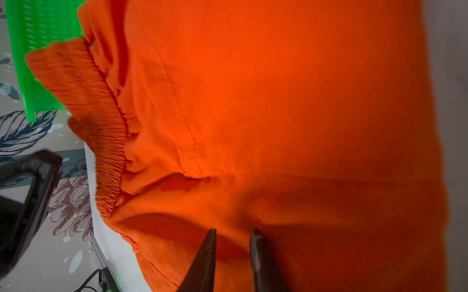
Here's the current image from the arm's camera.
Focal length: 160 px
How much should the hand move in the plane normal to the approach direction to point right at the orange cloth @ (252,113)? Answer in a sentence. The horizontal and vertical correction to target the orange cloth @ (252,113) is 11 mm to the right and 63 mm up.
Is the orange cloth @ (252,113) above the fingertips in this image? Yes.
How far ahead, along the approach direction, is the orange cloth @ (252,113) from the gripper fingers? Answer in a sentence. Only counting the approach direction, the orange cloth @ (252,113) is forward of the fingertip plane by 19 mm.
